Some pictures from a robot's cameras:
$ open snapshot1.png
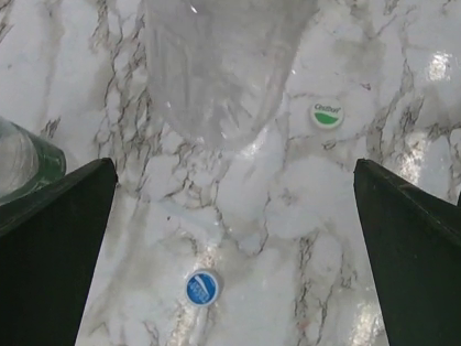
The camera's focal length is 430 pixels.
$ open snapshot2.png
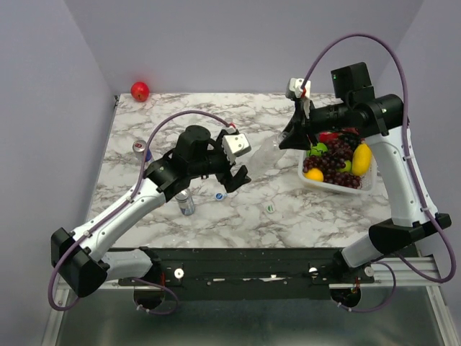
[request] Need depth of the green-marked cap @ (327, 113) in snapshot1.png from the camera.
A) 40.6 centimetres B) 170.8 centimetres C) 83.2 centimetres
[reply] A)
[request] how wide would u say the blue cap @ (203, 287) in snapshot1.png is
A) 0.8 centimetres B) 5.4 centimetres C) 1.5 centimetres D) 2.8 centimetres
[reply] D)
